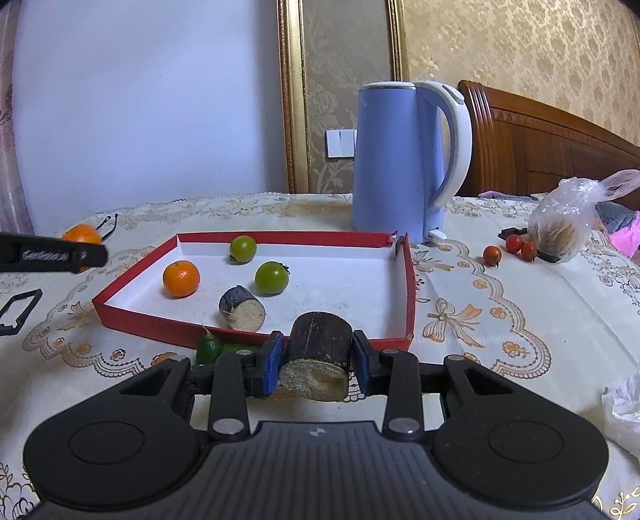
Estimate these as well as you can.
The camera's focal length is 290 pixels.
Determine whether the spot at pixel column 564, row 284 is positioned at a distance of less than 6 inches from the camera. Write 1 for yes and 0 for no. 0
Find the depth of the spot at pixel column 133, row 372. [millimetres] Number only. 215
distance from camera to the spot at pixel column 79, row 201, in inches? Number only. 36.9
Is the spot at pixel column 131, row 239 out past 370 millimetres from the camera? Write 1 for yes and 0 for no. 1
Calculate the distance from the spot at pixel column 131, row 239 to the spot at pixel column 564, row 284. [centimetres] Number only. 72.2
